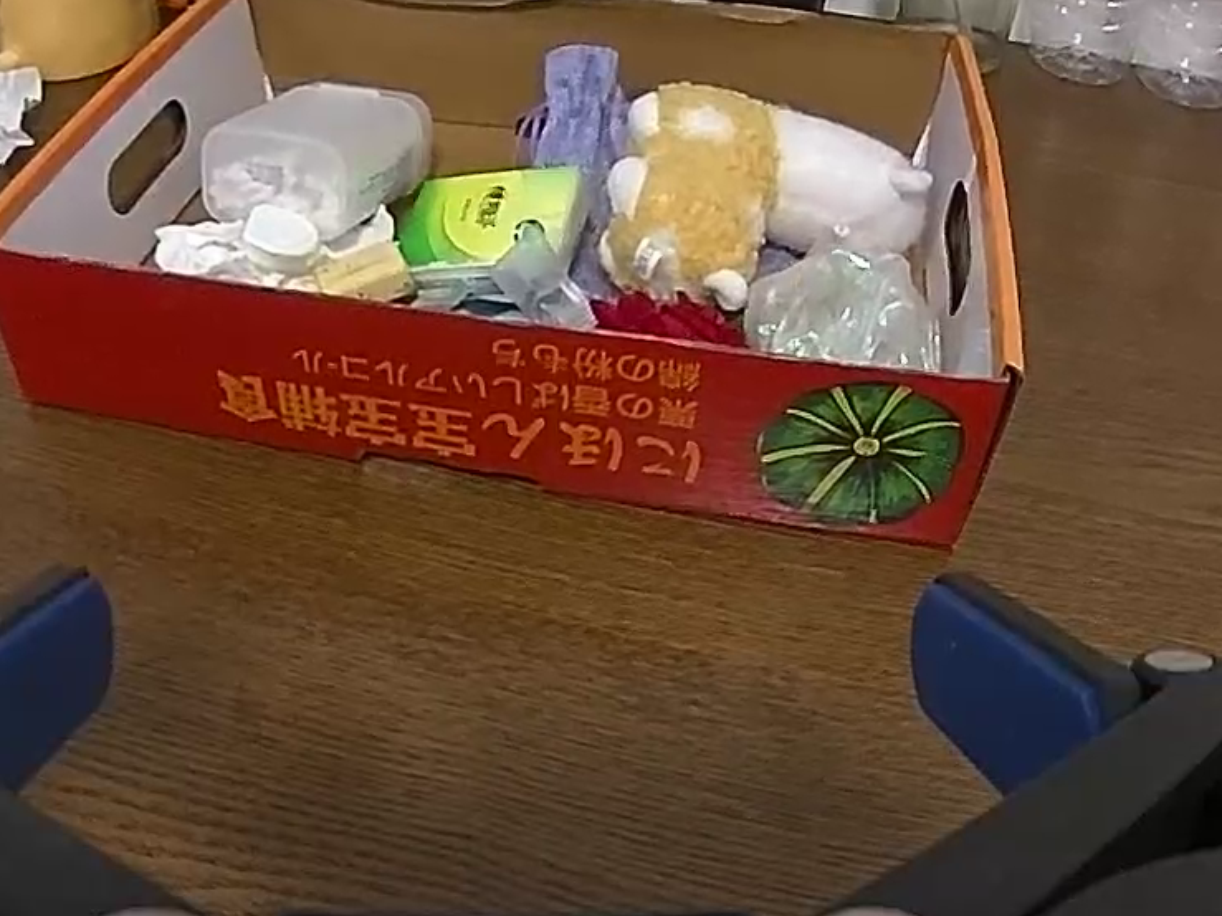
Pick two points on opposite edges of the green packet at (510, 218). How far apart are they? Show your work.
Physical size ≈ 7.0 cm
Edge pixels: (398, 229), (580, 212)
Size in the image = √((580 - 398)² + (229 - 212)²) = 183 px
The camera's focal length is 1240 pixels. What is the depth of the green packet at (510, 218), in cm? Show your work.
Depth = focal length · physical size / size in the image = 1240 · 7.0 / 183 = 47.4 cm
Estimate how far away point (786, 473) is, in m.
0.352
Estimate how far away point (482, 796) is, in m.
0.299
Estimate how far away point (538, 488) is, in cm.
38.6
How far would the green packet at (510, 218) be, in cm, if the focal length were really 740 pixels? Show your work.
Depth = focal length · physical size / size in the image = 740 · 7.0 / 183 = 28.3 cm
